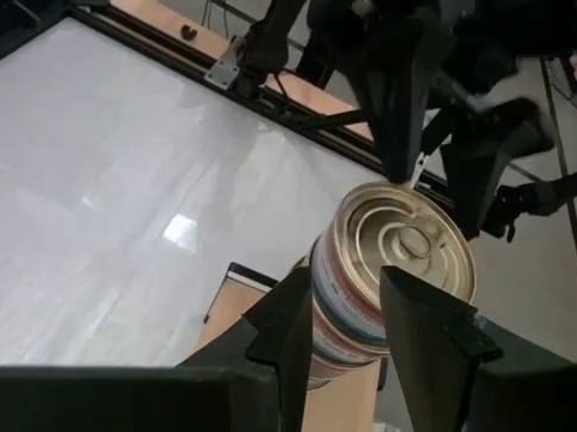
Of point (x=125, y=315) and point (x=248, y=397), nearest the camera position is point (x=248, y=397).
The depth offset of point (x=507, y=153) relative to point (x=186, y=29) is -62.5 cm.
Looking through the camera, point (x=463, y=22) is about 21.4 cm away.
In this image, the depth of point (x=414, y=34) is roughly 18.3 cm.
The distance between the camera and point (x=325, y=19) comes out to 20.5 cm.
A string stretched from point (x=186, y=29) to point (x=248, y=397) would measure 94.8 cm.
